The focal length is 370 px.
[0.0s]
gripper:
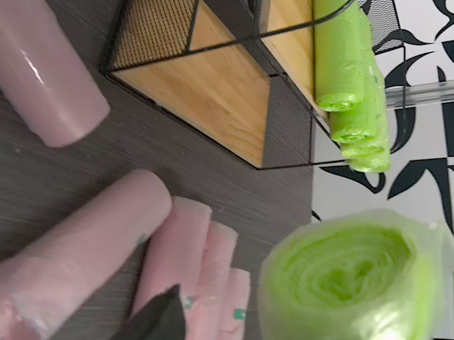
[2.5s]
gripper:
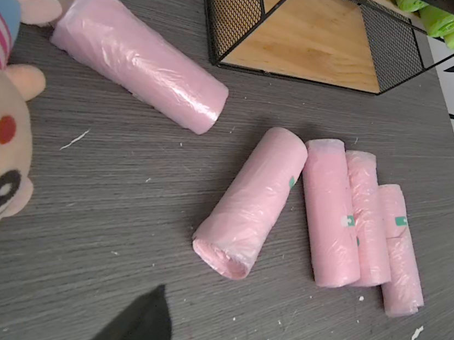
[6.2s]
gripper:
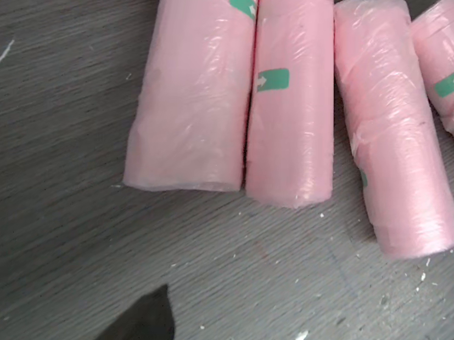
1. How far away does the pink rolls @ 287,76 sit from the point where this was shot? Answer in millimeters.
The picture puts the pink rolls @ 287,76 at a depth of 183 millimetres.
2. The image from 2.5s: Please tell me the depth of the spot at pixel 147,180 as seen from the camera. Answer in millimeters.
Judging by eye, the spot at pixel 147,180 is 340 millimetres from the camera.
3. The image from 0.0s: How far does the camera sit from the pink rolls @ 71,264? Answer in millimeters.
The depth of the pink rolls @ 71,264 is 292 millimetres.
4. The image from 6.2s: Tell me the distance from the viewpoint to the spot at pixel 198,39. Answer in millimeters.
Seen from the camera, the spot at pixel 198,39 lies at a depth of 180 millimetres.
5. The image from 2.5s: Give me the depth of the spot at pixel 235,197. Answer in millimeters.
In camera coordinates, the spot at pixel 235,197 has a depth of 335 millimetres.
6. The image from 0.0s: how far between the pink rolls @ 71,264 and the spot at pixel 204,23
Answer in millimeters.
Taking depth into account, the pink rolls @ 71,264 and the spot at pixel 204,23 are 304 millimetres apart.
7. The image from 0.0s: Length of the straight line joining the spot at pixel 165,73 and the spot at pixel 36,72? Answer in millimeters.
The Euclidean distance from the spot at pixel 165,73 to the spot at pixel 36,72 measures 157 millimetres.
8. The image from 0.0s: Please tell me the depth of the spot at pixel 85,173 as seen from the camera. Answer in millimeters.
The distance between the lens and the spot at pixel 85,173 is 353 millimetres.
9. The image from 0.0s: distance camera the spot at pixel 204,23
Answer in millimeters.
The spot at pixel 204,23 is at a depth of 474 millimetres.
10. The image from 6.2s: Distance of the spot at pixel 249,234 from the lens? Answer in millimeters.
The scene depth at the spot at pixel 249,234 is 220 millimetres.
